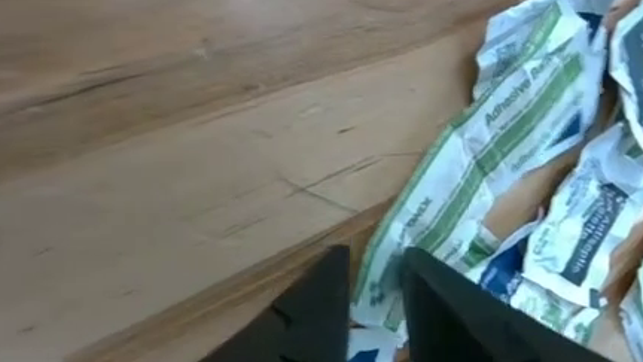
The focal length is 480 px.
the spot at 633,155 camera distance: 147 millimeters
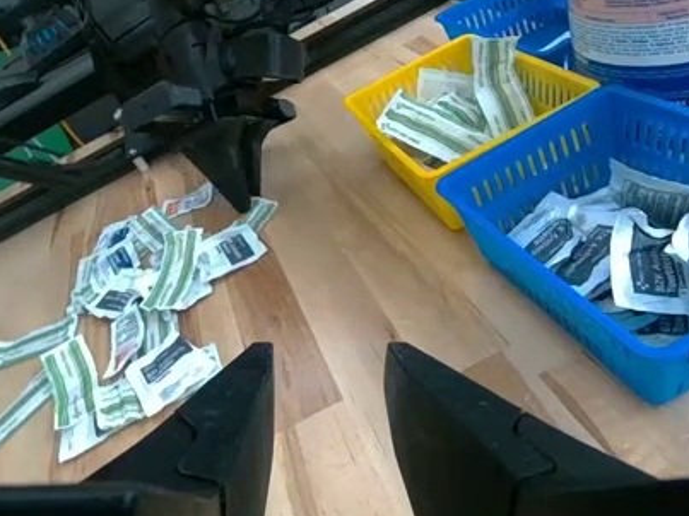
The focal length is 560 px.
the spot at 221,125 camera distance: 412 millimeters
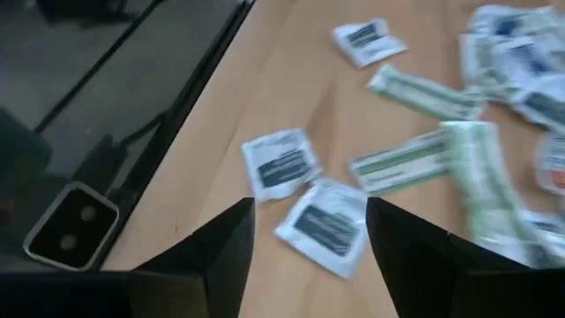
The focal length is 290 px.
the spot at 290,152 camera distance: 217 millimeters
